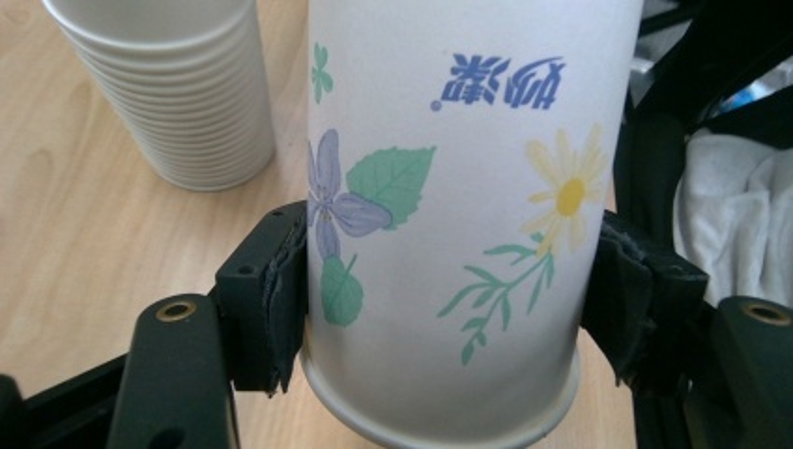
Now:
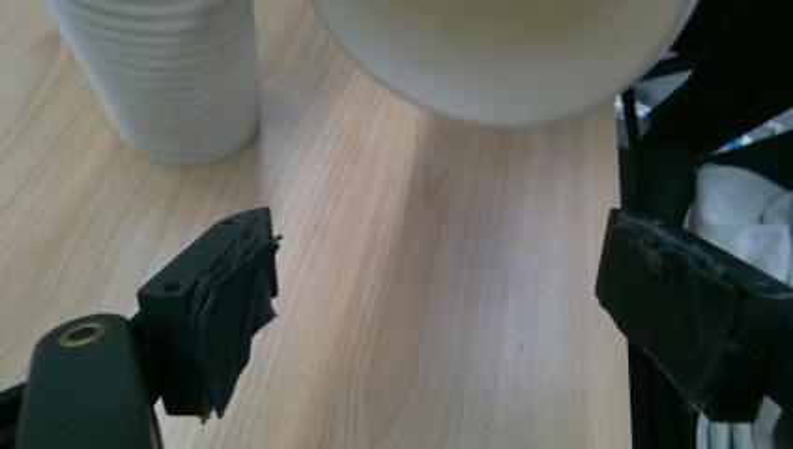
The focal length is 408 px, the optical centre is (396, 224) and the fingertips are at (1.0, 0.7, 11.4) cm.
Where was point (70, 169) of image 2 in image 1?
[119, 206]
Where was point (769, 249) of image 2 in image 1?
[751, 217]
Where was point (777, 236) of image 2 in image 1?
[758, 203]
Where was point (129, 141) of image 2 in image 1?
[165, 176]
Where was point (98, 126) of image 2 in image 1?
[136, 165]
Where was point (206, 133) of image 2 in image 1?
[232, 163]
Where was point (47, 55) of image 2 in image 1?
[83, 103]
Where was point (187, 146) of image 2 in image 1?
[215, 176]
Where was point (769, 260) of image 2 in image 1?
[750, 228]
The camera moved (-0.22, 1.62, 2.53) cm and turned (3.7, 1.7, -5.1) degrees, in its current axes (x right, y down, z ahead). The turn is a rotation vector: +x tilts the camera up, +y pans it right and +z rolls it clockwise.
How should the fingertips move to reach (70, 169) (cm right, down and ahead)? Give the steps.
Match in image 1: (119, 206)
Lens distortion: small
Without the rotation = (119, 206) rotated by (-3.7, -1.7, 5.1) degrees = (103, 207)
Parallax in y = 207 - 169 = 38 px
Pixels from centre = 207 - 224 = -17 px
Depth = (focal length * move down - pixels from centre * move ahead) / parallax = (408 * 1.62 - (-17) * 2.53) / 38 = (660.96 - (-43.01)) / 38 = 703.97 / 38 = 18.5 cm
Right of the camera ≈ -15.0 cm
Down from the camera ≈ -2.5 cm
From the fingertips = (right, down, depth) - fingertips = (-15.0, -2.5, 18.5) - (1.0, 0.7, 11.4) = (-16.0, -3.2, 7.1) cm
If I closed now, would that point be between the fingertips? no
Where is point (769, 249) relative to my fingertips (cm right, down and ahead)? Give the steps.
Match in image 1: (751, 217)
Lens distortion: small
Without the rotation = (751, 217) rotated by (-3.7, -1.7, 5.1) degrees = (730, 274)
Parallax in x = 730 - 769 = -39 px
Pixels from centre = 730 - 396 = 334 px
Depth = (focal length * move right - pixels from centre * move ahead) / parallax = (408 * (-0.22) - 334 * 2.53) / (-39) = (-89.76 - 845.02) / (-39) = -934.78 / (-39) = 24.0 cm
Right of the camera ≈ 22.2 cm
Down from the camera ≈ 1.5 cm
From the fingertips = (right, down, depth) - fingertips = (22.2, 1.5, 24.0) - (1.0, 0.7, 11.4) = (21.2, 0.8, 12.6) cm
If I closed now, would that point be between the fingertips? no
